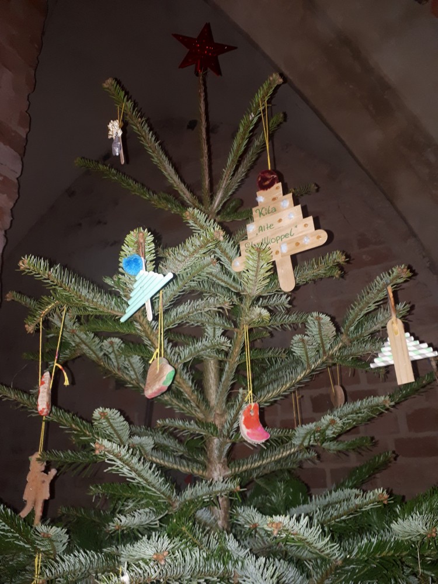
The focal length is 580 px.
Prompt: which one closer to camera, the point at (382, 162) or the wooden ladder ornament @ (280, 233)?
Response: The wooden ladder ornament @ (280, 233) is nearer.

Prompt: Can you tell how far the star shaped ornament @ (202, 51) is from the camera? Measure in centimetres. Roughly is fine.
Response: I'd say 118 cm.

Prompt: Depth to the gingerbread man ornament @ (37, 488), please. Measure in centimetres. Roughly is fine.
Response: That's 84 cm.

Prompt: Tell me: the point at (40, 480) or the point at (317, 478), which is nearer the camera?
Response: The point at (40, 480) is closer to the camera.

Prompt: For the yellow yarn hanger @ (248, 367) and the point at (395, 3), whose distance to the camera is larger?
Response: It's the point at (395, 3).

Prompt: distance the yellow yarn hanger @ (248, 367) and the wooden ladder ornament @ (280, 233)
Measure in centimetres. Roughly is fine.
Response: approx 20 cm

